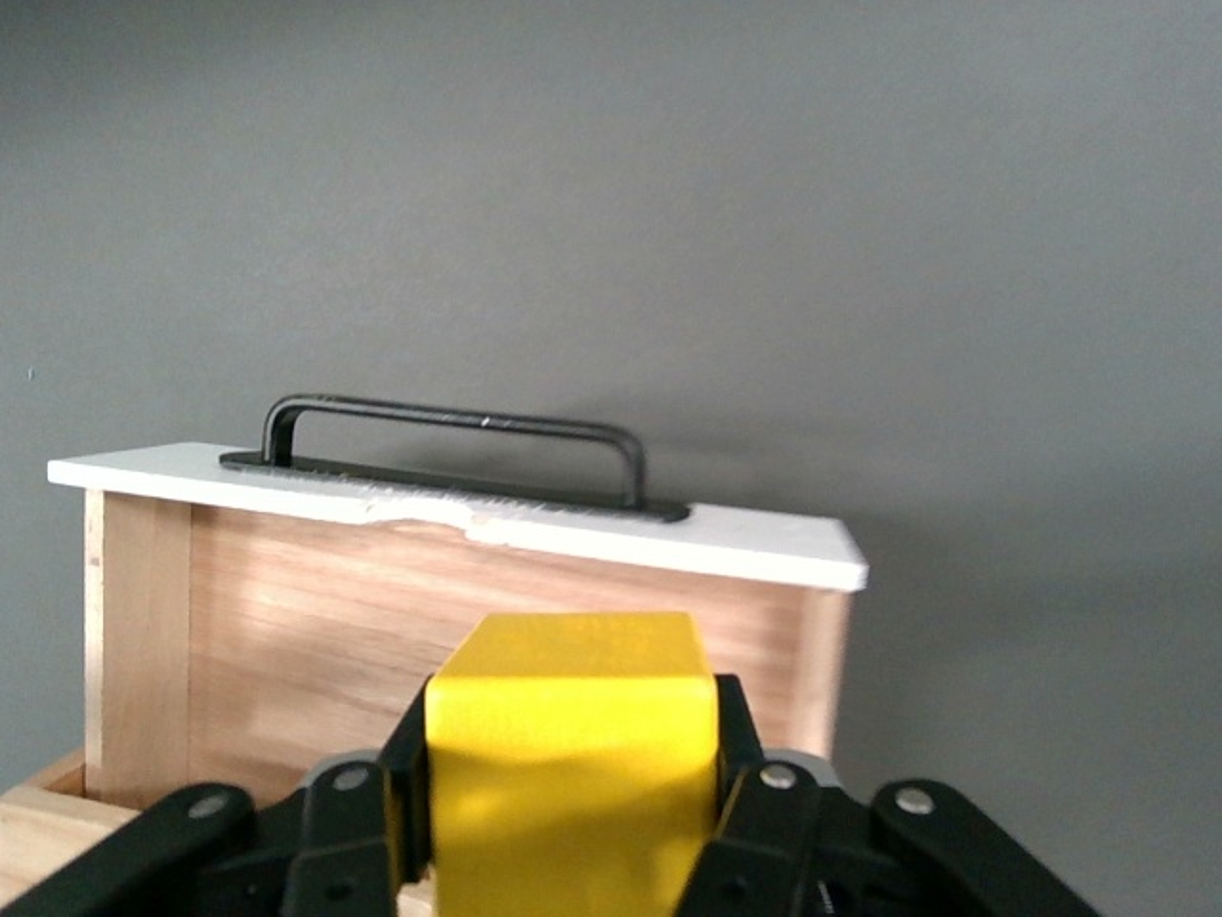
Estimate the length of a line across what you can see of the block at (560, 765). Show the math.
Physical span ≈ 4.7 cm
Edges: (430, 765), (715, 765)
Span in the image = 715 - 430 = 285 px
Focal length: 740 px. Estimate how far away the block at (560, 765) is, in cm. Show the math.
Depth = focal length * physical span / span in the image = 740 * 4.7 / 285 = 12.2 cm
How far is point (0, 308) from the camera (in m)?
0.490
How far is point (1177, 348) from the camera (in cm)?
38.5
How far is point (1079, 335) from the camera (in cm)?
39.1
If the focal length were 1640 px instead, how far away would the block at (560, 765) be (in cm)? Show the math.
Depth = focal length * physical span / span in the image = 1640 * 4.7 / 285 = 27.0 cm
